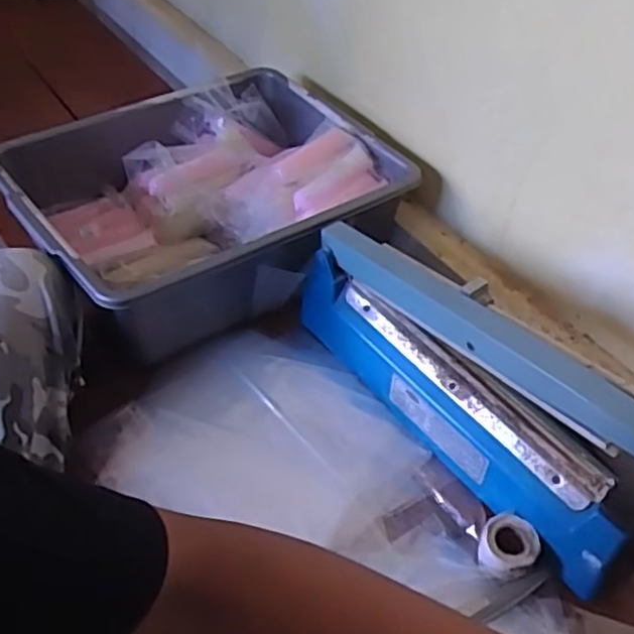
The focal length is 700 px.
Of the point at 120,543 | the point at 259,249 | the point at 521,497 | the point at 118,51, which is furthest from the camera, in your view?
the point at 118,51

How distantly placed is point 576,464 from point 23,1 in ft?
4.242

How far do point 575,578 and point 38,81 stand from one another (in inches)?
44.92

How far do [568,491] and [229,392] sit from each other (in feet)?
1.064

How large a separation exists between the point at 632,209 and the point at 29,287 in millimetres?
538

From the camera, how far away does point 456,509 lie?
619 mm

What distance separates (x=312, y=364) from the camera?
0.720 m

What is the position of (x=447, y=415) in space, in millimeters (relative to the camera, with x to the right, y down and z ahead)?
(117, 89, 624)

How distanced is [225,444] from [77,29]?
0.954 m

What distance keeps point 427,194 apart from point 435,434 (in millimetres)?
312

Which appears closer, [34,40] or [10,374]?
[10,374]

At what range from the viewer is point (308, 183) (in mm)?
774

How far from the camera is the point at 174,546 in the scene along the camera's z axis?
0.357 metres

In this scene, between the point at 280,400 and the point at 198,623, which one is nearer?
the point at 198,623

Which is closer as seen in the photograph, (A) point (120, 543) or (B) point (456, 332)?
(A) point (120, 543)

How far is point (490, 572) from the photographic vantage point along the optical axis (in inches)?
22.35

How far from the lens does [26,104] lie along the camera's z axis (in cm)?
123.3

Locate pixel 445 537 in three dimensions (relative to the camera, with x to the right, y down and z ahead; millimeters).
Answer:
(112, 193, 600)

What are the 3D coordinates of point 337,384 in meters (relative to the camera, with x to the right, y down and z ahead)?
(0.020, 0.068, 0.702)

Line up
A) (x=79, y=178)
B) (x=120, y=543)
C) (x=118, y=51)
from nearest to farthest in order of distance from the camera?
1. (x=120, y=543)
2. (x=79, y=178)
3. (x=118, y=51)

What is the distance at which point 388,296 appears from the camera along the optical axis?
0.652m

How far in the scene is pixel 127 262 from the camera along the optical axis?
0.792 meters

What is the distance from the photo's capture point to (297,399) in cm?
68.7
